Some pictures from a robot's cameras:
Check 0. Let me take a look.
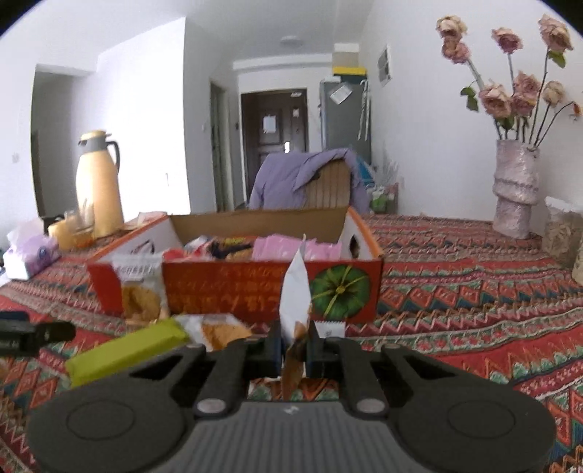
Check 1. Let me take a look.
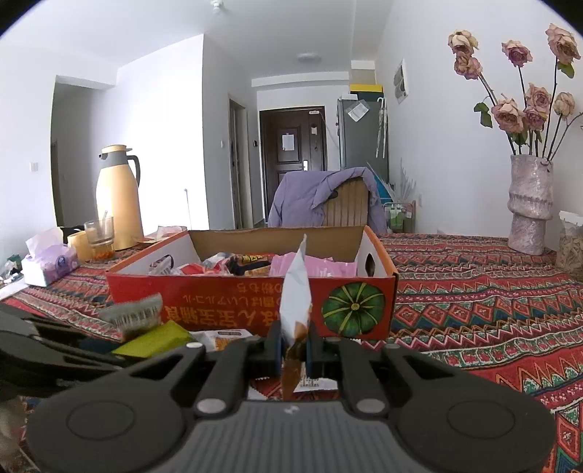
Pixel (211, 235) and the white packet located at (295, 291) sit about 39 cm from each other.
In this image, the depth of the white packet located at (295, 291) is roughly 12 cm.
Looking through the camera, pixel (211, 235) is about 48 cm away.
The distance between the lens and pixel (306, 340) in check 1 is 11 cm.
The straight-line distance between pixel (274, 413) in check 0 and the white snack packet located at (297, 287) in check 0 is 7 cm.
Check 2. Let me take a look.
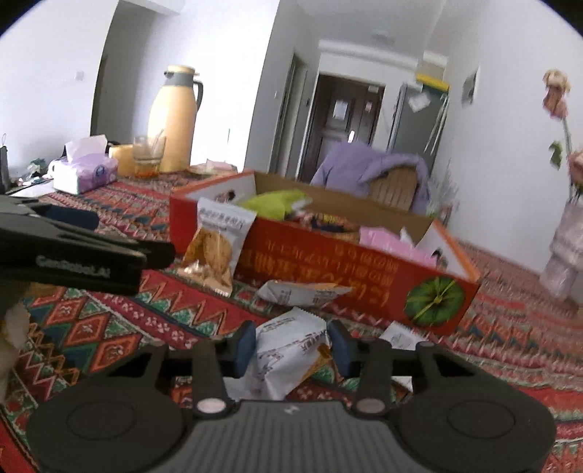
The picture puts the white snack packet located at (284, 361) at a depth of 11 cm.
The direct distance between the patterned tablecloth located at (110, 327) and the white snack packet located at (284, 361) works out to 15 cm.
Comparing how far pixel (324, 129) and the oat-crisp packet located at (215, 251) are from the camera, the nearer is the oat-crisp packet located at (215, 251).
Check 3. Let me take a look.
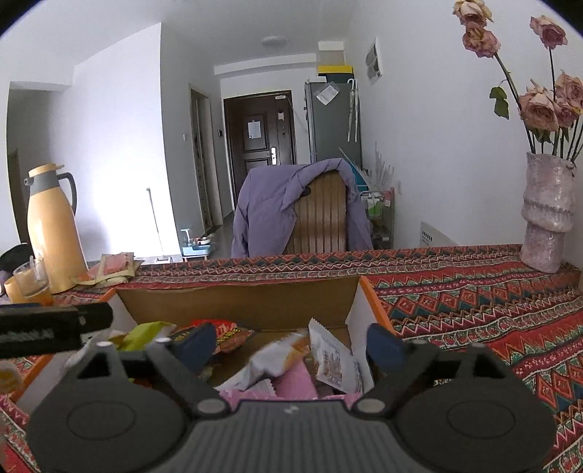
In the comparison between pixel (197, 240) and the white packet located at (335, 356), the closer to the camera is the white packet located at (335, 356).
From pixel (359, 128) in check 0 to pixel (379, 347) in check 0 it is 306 cm.
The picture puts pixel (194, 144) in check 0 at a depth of 275 cm.
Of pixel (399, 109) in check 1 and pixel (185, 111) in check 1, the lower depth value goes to pixel (399, 109) in check 1.
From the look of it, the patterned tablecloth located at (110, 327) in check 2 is 17 cm from the camera.
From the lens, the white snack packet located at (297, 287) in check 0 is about 12 cm away.
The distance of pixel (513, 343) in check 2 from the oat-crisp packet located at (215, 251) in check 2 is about 37 cm.
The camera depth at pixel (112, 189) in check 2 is 47 cm.
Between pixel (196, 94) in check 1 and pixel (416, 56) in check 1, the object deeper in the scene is pixel (196, 94) in check 1.
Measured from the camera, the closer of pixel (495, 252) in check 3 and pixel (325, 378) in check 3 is pixel (325, 378) in check 3.
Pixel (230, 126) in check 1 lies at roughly 336 cm from the camera.
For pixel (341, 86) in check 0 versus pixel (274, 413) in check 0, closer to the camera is pixel (274, 413) in check 0.
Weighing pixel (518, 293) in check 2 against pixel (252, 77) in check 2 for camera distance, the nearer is pixel (518, 293) in check 2.
